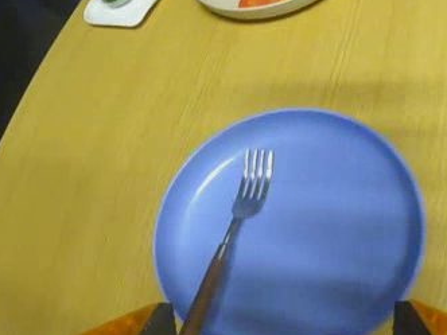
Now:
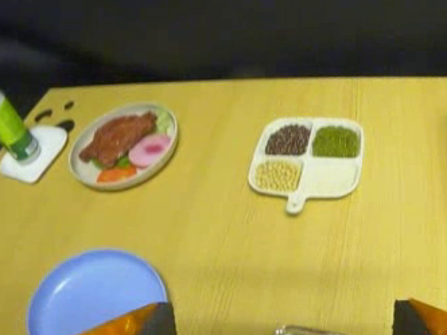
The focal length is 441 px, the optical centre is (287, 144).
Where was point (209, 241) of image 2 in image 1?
out of view
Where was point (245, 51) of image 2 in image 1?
out of view
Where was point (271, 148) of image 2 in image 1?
out of view
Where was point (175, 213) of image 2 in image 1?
[388, 44]
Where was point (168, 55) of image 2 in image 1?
out of view
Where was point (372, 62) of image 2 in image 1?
out of view
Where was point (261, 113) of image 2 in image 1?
out of view
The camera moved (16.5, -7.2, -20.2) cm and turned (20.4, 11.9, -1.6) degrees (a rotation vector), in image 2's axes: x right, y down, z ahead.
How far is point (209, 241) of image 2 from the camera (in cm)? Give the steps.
Match in image 1: out of view, so can't triangulate
Estimated depth ≈ 54.8 cm
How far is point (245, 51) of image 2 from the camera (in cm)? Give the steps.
Match in image 1: out of view, so can't triangulate
Estimated depth ≈ 80.4 cm
